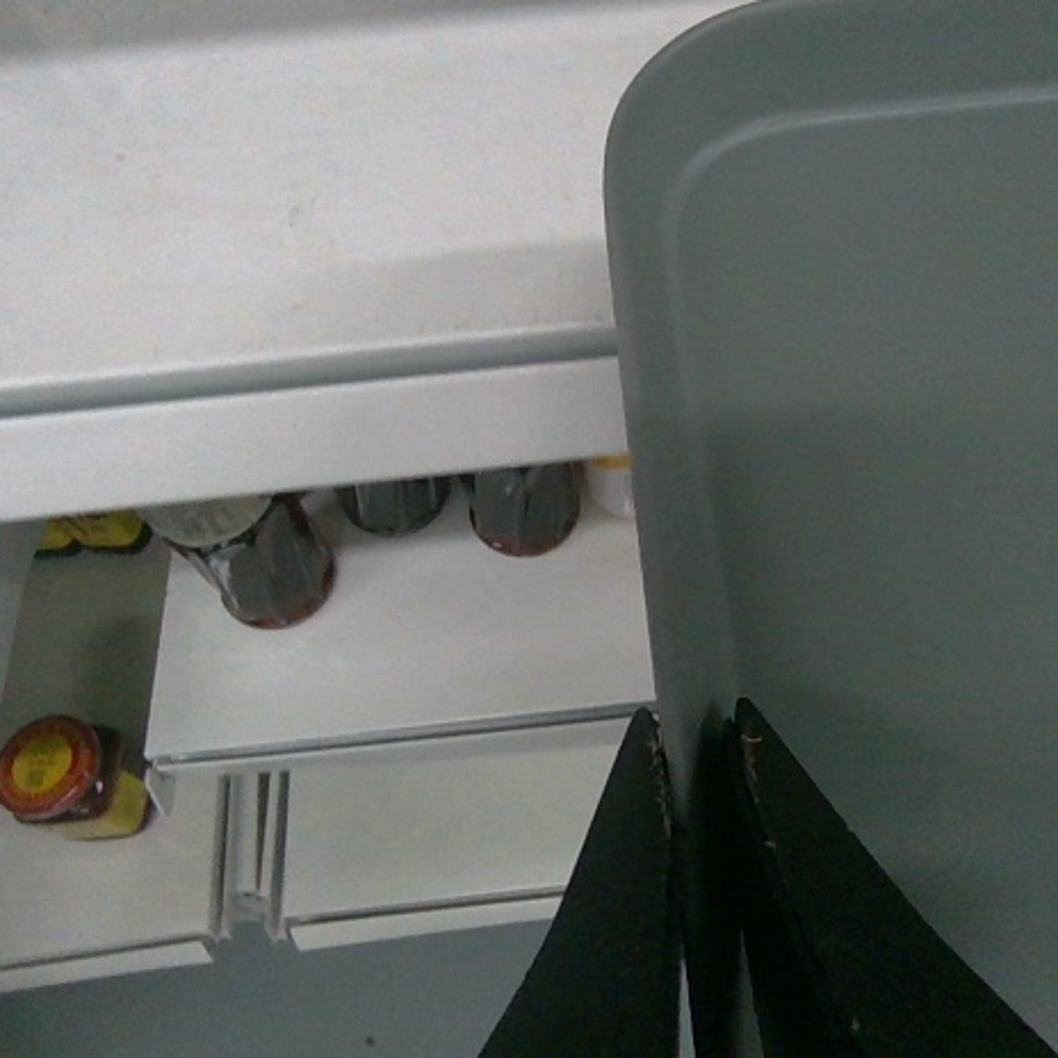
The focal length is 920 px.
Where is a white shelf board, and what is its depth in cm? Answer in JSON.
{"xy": [438, 637], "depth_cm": 51.9}
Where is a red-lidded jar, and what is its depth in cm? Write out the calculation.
Location: (69, 778)
Edge pixels: (59, 832), (91, 725)
Size in the image = √((91 - 59)² + (832 - 725)²) = 112 px
Physical size ≈ 7.9 cm
Depth = focal length × physical size / size in the image = 920 × 7.9 / 112 = 64.9 cm
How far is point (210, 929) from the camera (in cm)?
68.9
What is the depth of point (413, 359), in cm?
23.6
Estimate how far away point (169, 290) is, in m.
0.247
